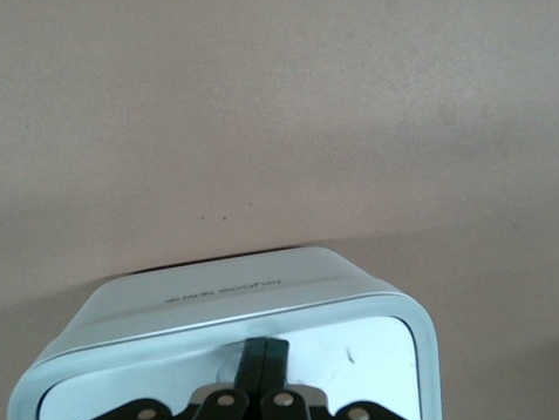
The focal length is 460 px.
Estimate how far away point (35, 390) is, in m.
0.14
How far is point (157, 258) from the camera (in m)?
0.26
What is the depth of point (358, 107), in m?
0.27
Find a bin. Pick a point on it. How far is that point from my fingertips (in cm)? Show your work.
Where the fingertips would meet: at (265, 386), depth ≈ 16.4 cm
Bin: at (209, 305), depth ≈ 17.4 cm
Forward = object depth - fingertip depth = 17.4 - 16.4 = 1.0 cm
Right of the fingertips ≈ -2.2 cm
Down from the fingertips ≈ -2.8 cm
Total distance = √(forward² + right² + down²) = √(1.0² + (-2.2)² + (-2.8)²) = 3.7 cm
